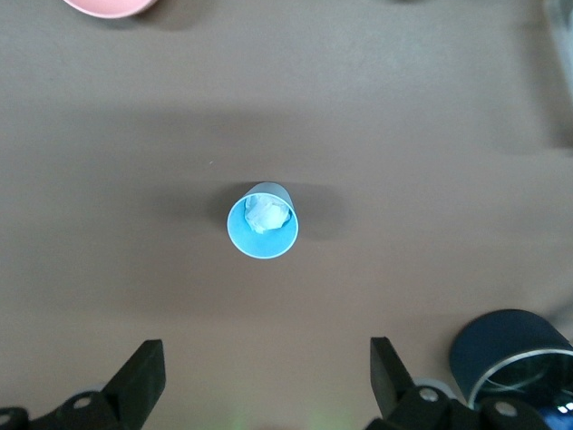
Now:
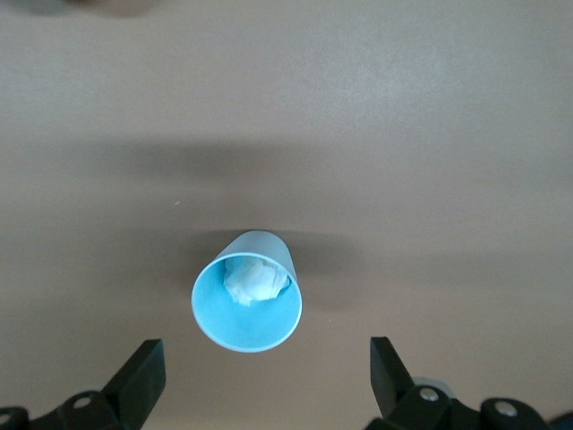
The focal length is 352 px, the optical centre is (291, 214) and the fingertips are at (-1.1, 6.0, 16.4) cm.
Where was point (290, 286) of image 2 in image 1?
[291, 219]
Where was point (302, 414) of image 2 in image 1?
[297, 313]
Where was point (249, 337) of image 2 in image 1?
[262, 251]
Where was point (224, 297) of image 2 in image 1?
[246, 226]
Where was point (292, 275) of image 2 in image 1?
[293, 211]
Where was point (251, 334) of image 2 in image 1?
[263, 249]
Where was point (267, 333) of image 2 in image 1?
[275, 247]
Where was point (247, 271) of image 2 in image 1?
[261, 209]
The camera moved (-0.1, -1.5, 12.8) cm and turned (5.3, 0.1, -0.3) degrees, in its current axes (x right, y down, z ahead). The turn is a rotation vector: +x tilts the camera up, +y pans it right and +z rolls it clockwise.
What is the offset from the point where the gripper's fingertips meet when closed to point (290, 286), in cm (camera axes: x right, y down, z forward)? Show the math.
In image 1: (291, 219)
Lens distortion: small
Without the rotation = (291, 219) rotated by (-5.3, -0.1, 0.3) degrees = (290, 252)
Disparity in y = 252 - 286 = -34 px
Pixels from centre = 252 - 214 = 38 px
Depth = (focal length · move down - pixels from centre · move ahead) / disparity = (352 · (-1.5) - 38 · 12.8) / (-34) = (-528 - 486.4) / (-34) = -1014.4 / (-34) = 29.8 cm
Right of the camera = (x - centre x) · depth / focal length = (290 - 291) · 29.8 / 352 = -0.1 cm
Down from the camera = (y - centre y) · depth / focal length = (286 - 214) · 29.8 / 352 = 6.1 cm
From the fingertips = (right, down, depth) - fingertips = (-0.1, 6.1, 29.8) - (-1.1, 6.0, 16.4) = (1.0, 0.1, 13.4) cm
Would closing now pinch that exact spot? no
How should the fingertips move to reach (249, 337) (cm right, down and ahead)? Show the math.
In image 1: (262, 251)
Lens distortion: small
Without the rotation = (262, 251) rotated by (-5.3, -0.1, 0.3) degrees = (261, 284)
Disparity in y = 284 - 337 = -53 px
Pixels from centre = 284 - 214 = 70 px
Depth = (focal length · move down - pixels from centre · move ahead) / disparity = (352 · (-1.5) - 70 · 12.8) / (-53) = (-528 - 896) / (-53) = -1424 / (-53) = 26.9 cm
Right of the camera = (x - centre x) · depth / focal length = (249 - 291) · 26.9 / 352 = -3.2 cm
Down from the camera = (y - centre y) · depth / focal length = (337 - 214) · 26.9 / 352 = 9.4 cm
From the fingertips = (right, down, depth) - fingertips = (-3.2, 9.4, 26.9) - (-1.1, 6.0, 16.4) = (-2.1, 3.4, 10.5) cm
Would closing now pinch that exact spot? no
